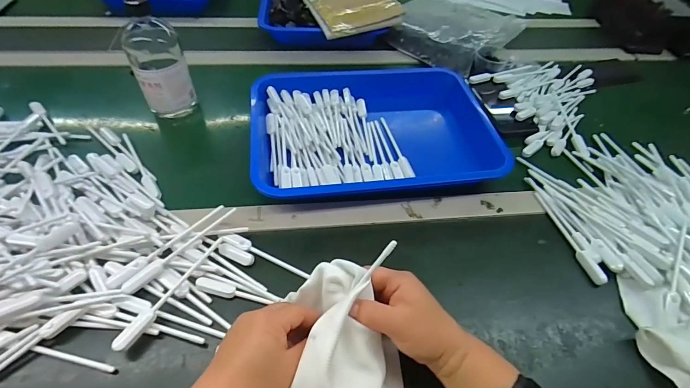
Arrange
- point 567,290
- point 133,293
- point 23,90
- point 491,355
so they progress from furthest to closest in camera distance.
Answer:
point 23,90 → point 567,290 → point 133,293 → point 491,355

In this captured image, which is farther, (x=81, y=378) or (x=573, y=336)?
(x=573, y=336)

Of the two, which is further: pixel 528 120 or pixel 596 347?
pixel 528 120

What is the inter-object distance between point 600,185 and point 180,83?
2.150 feet

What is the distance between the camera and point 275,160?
511 millimetres

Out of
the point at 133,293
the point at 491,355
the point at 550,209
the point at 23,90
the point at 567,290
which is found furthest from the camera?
the point at 23,90

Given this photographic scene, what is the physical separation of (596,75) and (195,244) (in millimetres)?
828

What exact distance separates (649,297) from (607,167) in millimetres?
219

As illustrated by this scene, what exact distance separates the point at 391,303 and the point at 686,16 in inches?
36.88

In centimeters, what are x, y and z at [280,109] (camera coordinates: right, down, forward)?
(-10.4, -13.5, 56.7)

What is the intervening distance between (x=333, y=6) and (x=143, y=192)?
525 mm

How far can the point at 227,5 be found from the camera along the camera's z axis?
2.800 feet

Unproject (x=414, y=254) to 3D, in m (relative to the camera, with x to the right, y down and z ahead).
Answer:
(0.087, 0.076, 0.445)

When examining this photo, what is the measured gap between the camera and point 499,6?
934 mm

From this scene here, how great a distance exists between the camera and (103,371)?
0.337 m

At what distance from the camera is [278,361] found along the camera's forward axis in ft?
0.917

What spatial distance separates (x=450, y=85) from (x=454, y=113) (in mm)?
49

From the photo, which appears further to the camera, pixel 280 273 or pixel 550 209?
pixel 550 209

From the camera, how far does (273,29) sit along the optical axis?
0.705 meters

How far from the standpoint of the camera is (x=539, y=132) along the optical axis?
0.599 meters

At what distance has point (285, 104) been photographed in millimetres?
575

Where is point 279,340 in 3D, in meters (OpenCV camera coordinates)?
(-0.053, 0.119, 0.286)

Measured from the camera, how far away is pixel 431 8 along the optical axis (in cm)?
87.4
